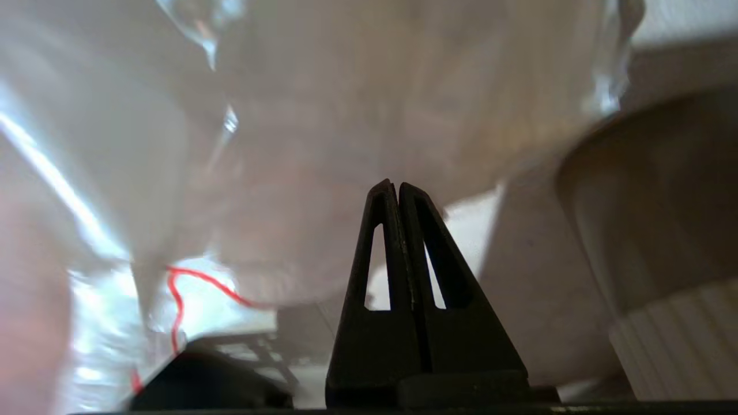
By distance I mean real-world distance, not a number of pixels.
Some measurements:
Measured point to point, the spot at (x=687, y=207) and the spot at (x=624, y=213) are 30 mm apart.
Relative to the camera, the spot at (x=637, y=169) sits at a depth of 204 mm.
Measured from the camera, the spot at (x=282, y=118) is 191 mm away.
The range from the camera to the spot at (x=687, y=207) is 180 mm.
